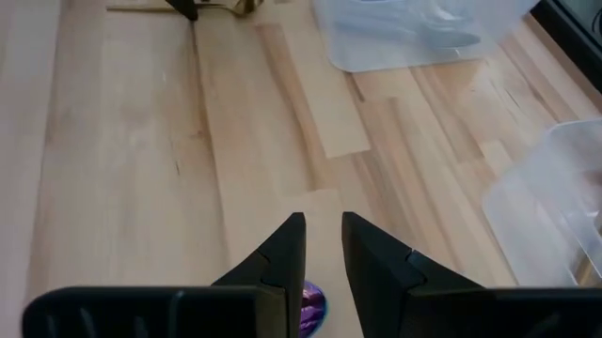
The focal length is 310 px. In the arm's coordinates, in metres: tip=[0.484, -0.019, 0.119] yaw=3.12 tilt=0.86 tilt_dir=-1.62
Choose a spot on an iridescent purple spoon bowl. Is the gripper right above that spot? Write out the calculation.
Iridescent purple spoon bowl: at (314, 309)
Spot straight below the gripper: (309, 279)
Offset right in the picture ≈ 0.001 m
Offset up in the picture ≈ -0.021 m
Picture right, in the arm's axes = (cos(yaw), sin(yaw)) = (cos(3.12), sin(3.12)) = (-1.000, 0.022)
Picture up, in the arm's axes = (-sin(yaw), cos(yaw)) = (-0.022, -1.000)
Move = offset right × picture right + offset up × picture up = 0.001 × (-1.000, 0.022) + (-0.021) × (-0.022, -1.000) = (-0.001, 0.021) m
Goal = tip + move = (0.484, -0.019) + (-0.001, 0.021) = (0.483, 0.002) m
Length of the move = √((-0.001)² + 0.021²) = 0.021 m
Lined up (within 0.02 m)? 0.021 ≥ 0.02, so no
